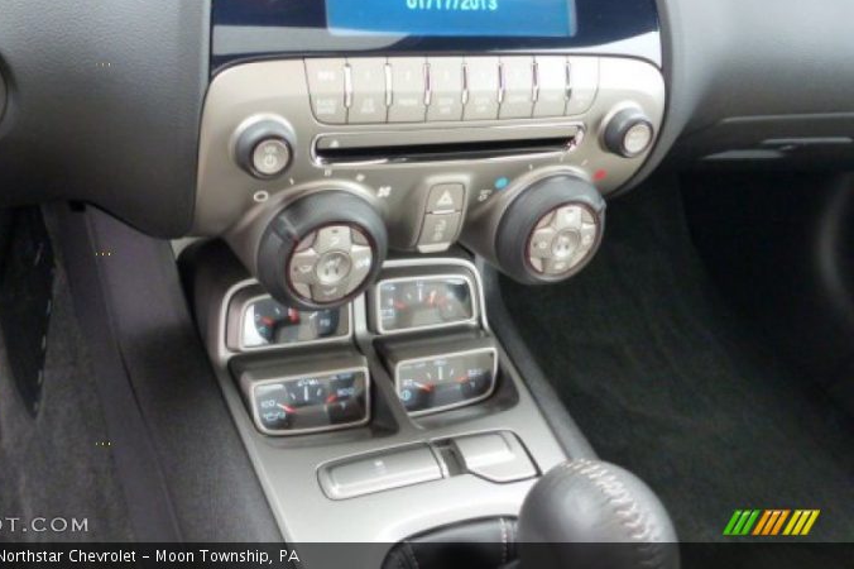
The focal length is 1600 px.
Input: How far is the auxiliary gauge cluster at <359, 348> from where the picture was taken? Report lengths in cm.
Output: 87.7 centimeters
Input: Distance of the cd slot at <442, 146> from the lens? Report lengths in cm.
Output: 79.2 centimeters
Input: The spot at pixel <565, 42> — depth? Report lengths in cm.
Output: 80.3 centimeters
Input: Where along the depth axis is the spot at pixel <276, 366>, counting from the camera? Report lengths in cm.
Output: 85.0 centimeters
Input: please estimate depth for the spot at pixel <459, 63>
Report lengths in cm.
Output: 77.5 centimeters
